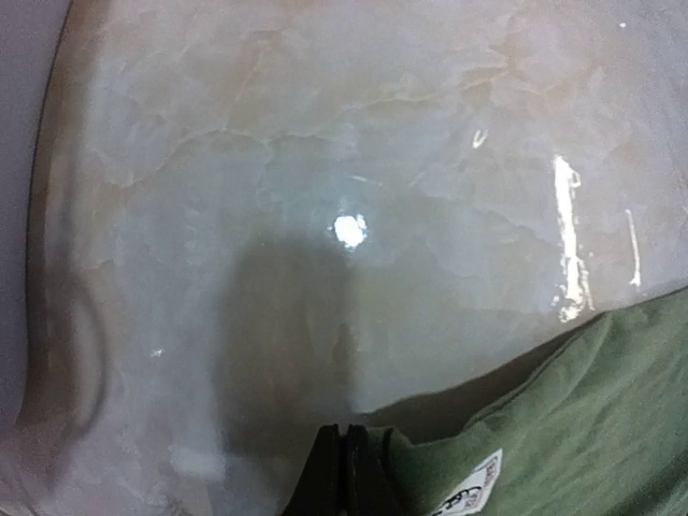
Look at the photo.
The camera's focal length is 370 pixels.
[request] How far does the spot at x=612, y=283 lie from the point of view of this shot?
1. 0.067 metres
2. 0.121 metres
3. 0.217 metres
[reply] 2
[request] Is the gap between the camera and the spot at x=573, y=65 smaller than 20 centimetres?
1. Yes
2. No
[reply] 1
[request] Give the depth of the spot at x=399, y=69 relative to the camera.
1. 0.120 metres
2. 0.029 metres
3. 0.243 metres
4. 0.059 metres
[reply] 1
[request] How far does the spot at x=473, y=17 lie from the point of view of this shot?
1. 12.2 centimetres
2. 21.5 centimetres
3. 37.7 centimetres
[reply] 1
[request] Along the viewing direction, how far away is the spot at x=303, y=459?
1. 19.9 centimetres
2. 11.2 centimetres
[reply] 2
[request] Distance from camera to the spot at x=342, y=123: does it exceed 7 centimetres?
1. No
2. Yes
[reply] 2
